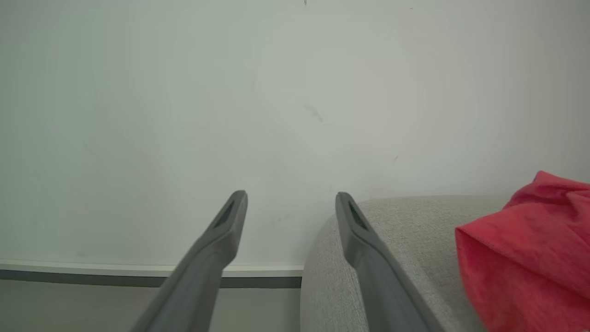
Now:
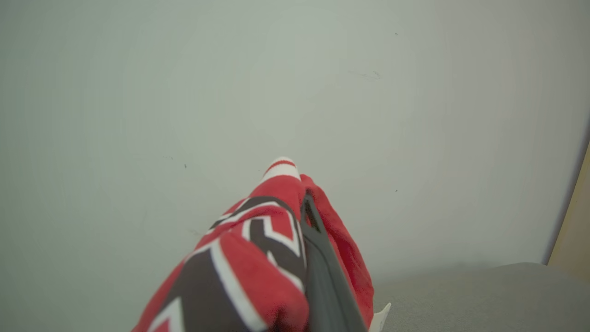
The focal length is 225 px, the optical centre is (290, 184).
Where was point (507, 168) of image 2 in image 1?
out of view
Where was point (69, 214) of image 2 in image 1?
[147, 69]
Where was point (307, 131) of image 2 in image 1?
out of view
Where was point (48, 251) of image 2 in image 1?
[127, 121]
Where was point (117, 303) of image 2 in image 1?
[206, 192]
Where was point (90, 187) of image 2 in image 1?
[169, 27]
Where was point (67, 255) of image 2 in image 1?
[148, 127]
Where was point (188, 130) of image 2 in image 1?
out of view
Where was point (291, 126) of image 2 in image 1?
out of view
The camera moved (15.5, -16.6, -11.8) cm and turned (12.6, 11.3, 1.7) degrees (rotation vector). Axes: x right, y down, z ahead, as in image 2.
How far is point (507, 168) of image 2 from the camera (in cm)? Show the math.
In image 1: out of view, so can't triangulate
Depth by eye ≈ 62.6 cm
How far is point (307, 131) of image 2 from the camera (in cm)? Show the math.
In image 1: out of view, so can't triangulate
Depth by eye ≈ 51.2 cm
